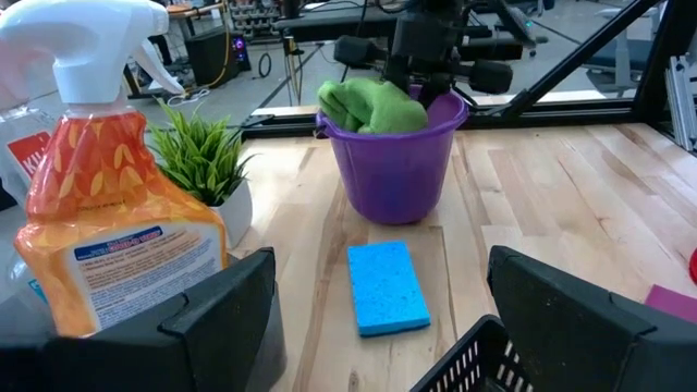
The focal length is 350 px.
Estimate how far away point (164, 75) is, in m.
0.230
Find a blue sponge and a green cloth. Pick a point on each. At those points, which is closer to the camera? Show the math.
Blue sponge: pixel (388, 285), depth ≈ 33.2 cm
Green cloth: pixel (370, 103), depth ≈ 36.5 cm
Comparison: 33.2 < 36.5
Answer: blue sponge
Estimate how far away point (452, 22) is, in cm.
34.2
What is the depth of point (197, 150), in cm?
35.8
